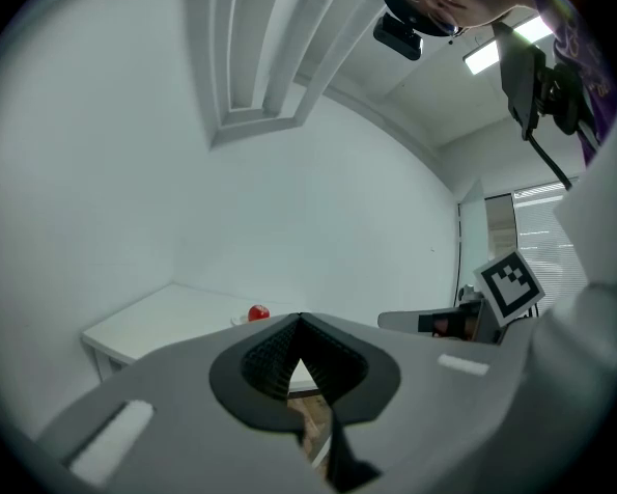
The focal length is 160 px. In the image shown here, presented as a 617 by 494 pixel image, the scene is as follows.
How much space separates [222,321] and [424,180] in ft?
7.838

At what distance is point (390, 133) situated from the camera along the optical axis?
163.3 cm

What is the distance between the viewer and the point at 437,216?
66.80 inches

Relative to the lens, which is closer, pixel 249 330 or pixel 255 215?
pixel 249 330

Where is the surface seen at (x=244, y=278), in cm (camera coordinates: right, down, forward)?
(-35.2, 17.6, 81.4)

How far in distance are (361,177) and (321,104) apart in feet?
2.501

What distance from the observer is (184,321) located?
0.409 meters

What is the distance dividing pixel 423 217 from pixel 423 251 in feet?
1.280

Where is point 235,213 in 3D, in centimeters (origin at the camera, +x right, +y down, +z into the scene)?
(-40.4, -18.6, 80.9)

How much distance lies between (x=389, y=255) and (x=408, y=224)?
17.23 inches

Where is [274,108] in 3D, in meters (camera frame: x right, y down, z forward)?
(-0.233, -0.964, 0.851)

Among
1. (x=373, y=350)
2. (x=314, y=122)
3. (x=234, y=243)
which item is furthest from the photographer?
(x=314, y=122)

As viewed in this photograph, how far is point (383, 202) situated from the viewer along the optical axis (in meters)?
1.261

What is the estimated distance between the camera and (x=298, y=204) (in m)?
0.955

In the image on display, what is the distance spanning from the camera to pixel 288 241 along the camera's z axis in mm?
924

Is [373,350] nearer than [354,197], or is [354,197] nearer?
[373,350]

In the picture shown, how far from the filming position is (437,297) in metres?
1.638

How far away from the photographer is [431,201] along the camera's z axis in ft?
5.450

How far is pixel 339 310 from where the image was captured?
3.432 ft

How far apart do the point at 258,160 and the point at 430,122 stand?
3.042m

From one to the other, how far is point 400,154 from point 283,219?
157.2 cm

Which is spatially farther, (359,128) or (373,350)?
(359,128)

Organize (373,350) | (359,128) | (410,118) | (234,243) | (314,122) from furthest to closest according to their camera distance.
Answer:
(410,118)
(359,128)
(314,122)
(234,243)
(373,350)
